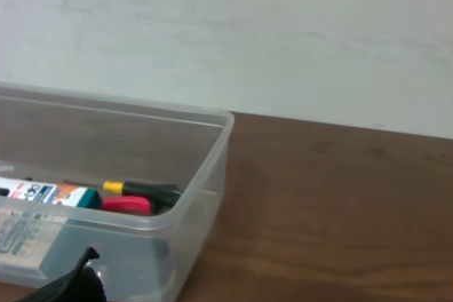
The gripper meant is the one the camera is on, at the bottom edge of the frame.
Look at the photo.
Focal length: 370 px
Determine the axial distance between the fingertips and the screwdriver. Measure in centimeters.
25.2cm
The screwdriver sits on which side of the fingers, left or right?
left
